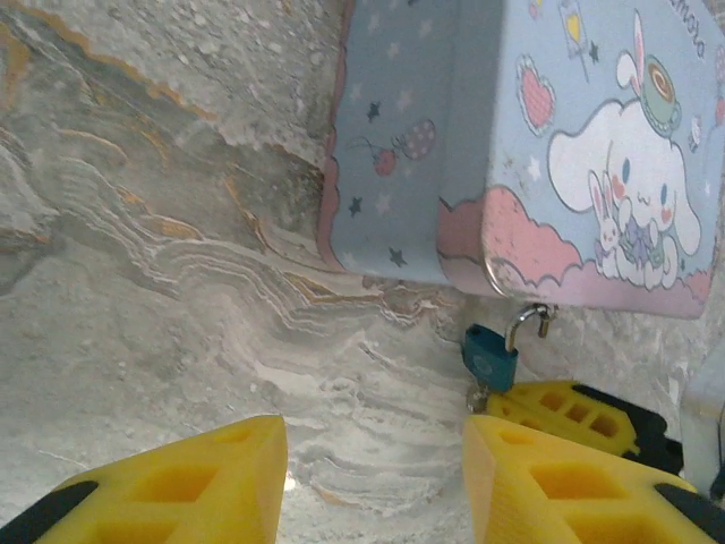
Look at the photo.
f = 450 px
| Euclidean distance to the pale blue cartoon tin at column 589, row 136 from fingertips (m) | 0.102 |
